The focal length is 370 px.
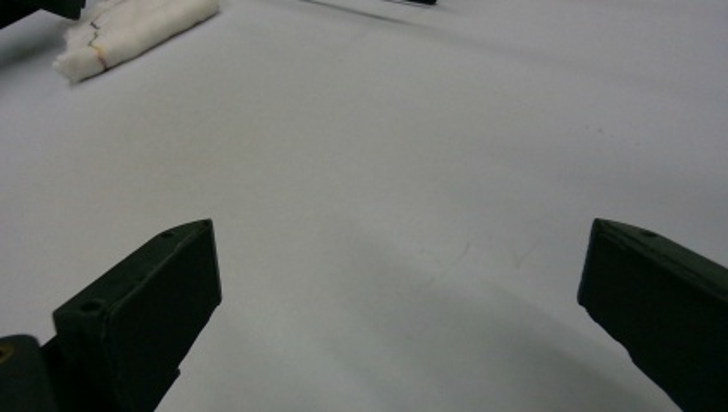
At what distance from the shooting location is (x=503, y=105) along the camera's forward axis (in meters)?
0.185

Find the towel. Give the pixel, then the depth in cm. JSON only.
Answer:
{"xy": [129, 28], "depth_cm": 32.3}

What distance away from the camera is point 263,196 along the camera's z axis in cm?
18.5

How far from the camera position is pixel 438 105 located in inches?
7.68

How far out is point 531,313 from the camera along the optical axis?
0.406ft

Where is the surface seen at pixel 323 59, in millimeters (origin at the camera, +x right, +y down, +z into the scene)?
(-26, -98, 248)

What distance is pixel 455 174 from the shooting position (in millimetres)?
166

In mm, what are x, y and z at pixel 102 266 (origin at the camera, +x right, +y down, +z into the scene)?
(-128, 30, 181)

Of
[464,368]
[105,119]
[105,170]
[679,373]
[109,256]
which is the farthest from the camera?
[105,119]

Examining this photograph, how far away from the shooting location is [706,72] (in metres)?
0.167

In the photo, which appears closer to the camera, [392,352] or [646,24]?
[392,352]

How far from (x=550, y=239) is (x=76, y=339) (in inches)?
5.48

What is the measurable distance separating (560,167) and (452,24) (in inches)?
5.18

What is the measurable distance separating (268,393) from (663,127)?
0.616 feet

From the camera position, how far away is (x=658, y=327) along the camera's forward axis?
71 mm

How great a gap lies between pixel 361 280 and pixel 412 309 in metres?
0.023

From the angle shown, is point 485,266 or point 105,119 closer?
point 485,266

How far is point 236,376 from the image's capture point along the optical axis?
0.438ft
